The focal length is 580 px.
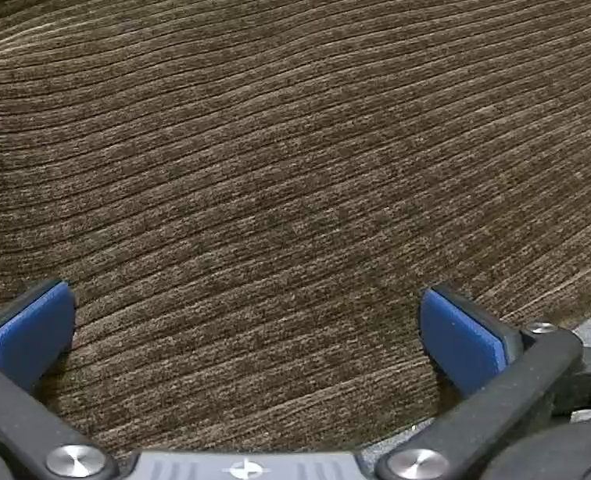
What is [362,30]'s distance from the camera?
0.628 feet

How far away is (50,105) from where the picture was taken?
0.519 ft

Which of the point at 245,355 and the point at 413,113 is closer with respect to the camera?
the point at 245,355

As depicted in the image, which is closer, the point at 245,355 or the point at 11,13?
the point at 245,355

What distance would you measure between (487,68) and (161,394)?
0.152m

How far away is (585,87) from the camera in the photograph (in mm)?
200

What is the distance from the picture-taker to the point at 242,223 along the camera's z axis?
0.157 metres

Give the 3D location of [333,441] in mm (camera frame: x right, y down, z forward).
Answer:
(10, 51, 143)

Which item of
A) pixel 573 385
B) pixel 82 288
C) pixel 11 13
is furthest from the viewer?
pixel 11 13

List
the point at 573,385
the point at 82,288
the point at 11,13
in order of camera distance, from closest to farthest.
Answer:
1. the point at 573,385
2. the point at 82,288
3. the point at 11,13

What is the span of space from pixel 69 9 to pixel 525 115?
0.162 metres

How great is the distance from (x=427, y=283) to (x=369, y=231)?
0.022 metres

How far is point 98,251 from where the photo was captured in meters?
0.147

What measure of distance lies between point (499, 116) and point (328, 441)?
4.61 inches

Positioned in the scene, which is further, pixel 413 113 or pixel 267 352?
pixel 413 113

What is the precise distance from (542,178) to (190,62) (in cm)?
12.0

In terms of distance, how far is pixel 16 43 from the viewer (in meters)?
0.170

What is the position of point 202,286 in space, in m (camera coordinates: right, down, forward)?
(-0.024, 0.012, 0.149)

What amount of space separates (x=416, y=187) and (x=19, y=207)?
113 millimetres

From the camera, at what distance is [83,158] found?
0.155 metres

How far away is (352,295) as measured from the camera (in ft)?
0.512

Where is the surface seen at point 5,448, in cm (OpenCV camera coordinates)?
(-3.6, 2.8, 6.5)

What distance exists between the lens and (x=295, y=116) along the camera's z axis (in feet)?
0.565
